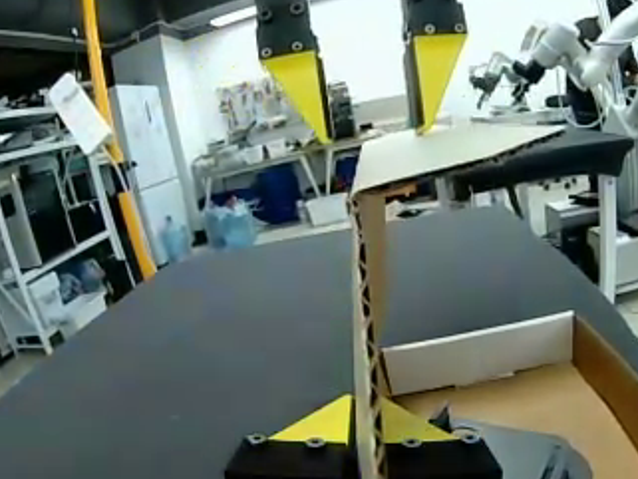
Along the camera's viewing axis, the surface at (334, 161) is 4.57 m out.
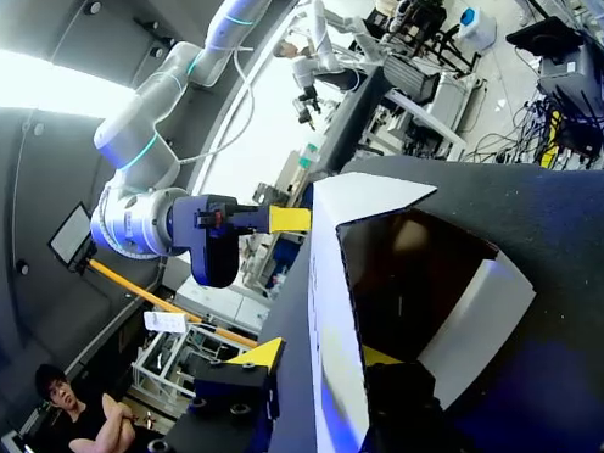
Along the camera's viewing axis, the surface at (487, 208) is 0.13 m out.
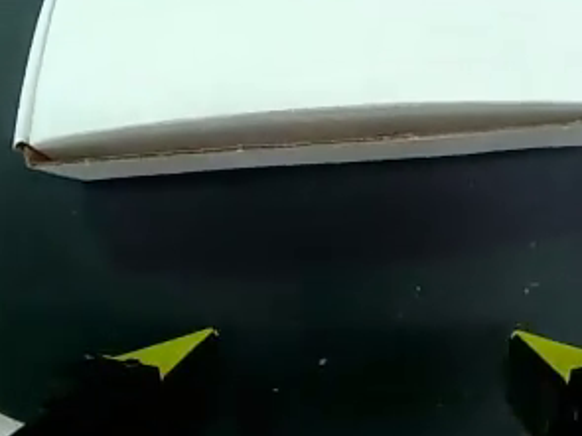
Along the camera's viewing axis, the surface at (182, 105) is 0.10 m out.
